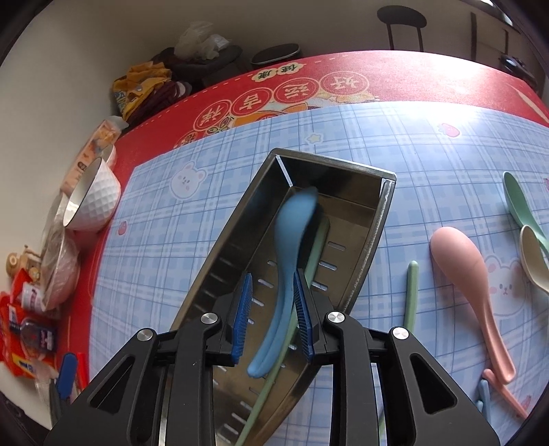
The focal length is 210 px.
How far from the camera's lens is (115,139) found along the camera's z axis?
50.8 centimetres

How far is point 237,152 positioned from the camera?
23.8 cm

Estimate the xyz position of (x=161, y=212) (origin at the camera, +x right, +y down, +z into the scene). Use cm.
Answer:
(-13.9, -2.0, 24.4)

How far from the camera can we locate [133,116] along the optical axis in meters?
0.521

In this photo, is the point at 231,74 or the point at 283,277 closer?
the point at 283,277

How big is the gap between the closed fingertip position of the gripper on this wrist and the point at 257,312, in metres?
0.036

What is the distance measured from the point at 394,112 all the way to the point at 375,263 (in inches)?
7.08

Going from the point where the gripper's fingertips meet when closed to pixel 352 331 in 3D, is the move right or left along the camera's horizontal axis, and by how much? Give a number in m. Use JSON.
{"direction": "right", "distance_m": 0.029}

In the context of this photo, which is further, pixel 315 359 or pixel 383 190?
pixel 383 190

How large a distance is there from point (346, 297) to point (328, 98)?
0.246 metres

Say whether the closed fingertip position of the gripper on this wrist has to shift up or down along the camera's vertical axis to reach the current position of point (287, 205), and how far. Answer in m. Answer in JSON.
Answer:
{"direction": "up", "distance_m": 0.055}

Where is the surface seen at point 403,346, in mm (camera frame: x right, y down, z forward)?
(47, 42, 56)

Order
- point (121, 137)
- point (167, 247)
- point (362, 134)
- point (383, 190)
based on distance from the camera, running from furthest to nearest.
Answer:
point (121, 137)
point (167, 247)
point (362, 134)
point (383, 190)

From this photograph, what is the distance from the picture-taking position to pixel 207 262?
13.6cm

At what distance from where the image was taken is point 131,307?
198mm

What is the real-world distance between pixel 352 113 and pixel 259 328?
0.238m

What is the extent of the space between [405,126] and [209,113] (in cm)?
30.3

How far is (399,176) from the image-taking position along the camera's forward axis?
15.6 centimetres

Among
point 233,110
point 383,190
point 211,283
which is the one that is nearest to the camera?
point 383,190

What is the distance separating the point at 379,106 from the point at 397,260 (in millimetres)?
184

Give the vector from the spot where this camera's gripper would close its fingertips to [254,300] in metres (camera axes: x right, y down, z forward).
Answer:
(-0.013, 0.019, 0.028)

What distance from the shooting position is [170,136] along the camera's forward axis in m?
0.336

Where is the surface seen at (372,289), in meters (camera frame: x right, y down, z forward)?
(0.070, 0.042, 0.130)

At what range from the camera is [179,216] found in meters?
0.227

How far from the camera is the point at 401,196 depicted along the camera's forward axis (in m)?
0.148

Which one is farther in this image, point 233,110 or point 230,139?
point 233,110

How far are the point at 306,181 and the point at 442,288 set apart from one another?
137mm
